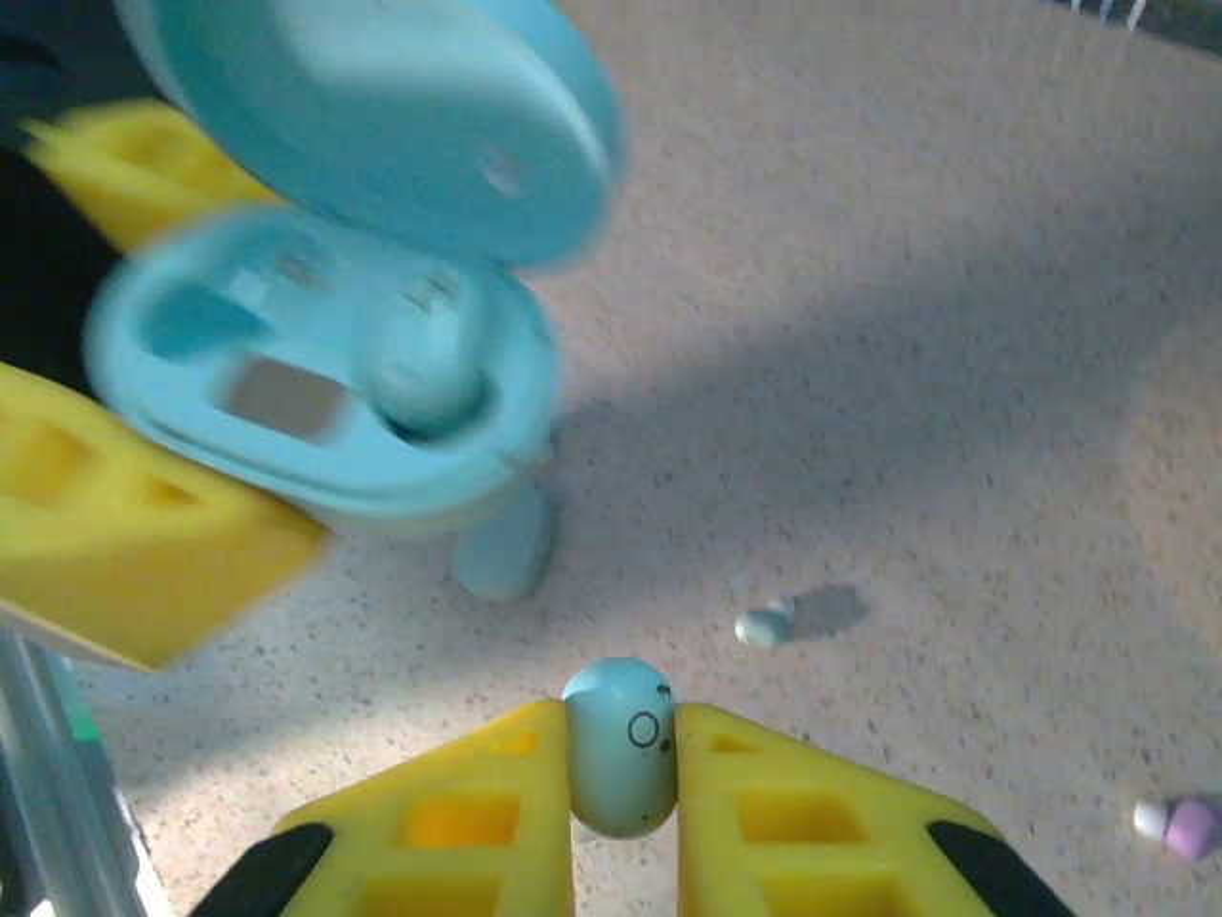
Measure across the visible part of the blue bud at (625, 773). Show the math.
Actual span ~ 2.1 cm
Edge pixels: (614, 660), (632, 837)
Span in pixels = sqrt((632 - 614)**2 + (837 - 660)**2) = 178 px
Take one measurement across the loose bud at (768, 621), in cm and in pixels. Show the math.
Actual span ~ 2.4 cm
Edge pixels: (736, 621), (793, 621)
Span in pixels = 793 - 736 = 57 px
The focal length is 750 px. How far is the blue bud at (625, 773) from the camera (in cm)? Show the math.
Depth = focal length * actual span / span in pixels = 750 * 2.1 / 178 = 8.8 cm
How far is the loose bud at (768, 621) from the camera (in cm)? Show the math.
Depth = focal length * actual span / span in pixels = 750 * 2.4 / 57 = 31.6 cm
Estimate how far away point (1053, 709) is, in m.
0.291
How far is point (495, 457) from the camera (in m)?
0.088
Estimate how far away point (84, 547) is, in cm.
8.3
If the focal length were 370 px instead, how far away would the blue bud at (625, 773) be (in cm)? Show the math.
Depth = focal length * actual span / span in pixels = 370 * 2.1 / 178 = 4.4 cm
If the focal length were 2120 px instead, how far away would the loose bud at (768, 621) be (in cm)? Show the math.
Depth = focal length * actual span / span in pixels = 2120 * 2.4 / 57 = 89.3 cm
